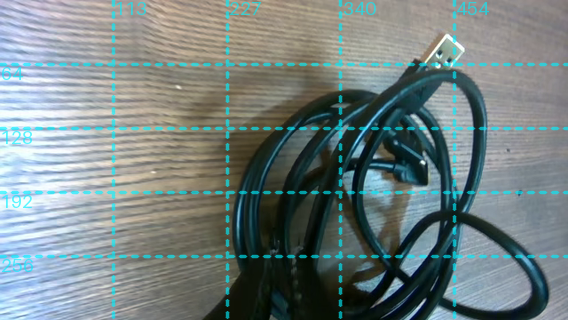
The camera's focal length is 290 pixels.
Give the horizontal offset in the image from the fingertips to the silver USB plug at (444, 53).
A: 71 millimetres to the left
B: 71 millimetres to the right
B

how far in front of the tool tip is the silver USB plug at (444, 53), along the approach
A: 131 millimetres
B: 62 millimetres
B

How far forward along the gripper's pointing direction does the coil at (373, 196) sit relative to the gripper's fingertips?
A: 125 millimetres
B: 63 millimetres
B

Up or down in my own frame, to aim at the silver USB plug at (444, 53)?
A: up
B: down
A

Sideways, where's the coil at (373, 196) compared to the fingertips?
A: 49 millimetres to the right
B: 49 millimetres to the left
A

